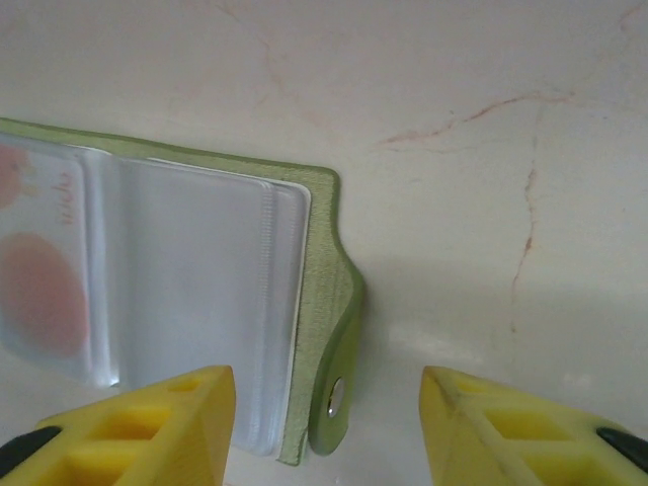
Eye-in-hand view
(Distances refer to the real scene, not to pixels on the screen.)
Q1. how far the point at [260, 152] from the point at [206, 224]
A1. The distance from the point at [260, 152] to the point at [206, 224] is 3 centimeters.

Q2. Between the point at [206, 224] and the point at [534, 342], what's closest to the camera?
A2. Measured from the camera, the closer of the point at [206, 224] and the point at [534, 342] is the point at [534, 342].

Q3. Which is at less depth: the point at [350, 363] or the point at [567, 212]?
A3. From the camera's viewpoint, the closer of the point at [350, 363] and the point at [567, 212] is the point at [567, 212].

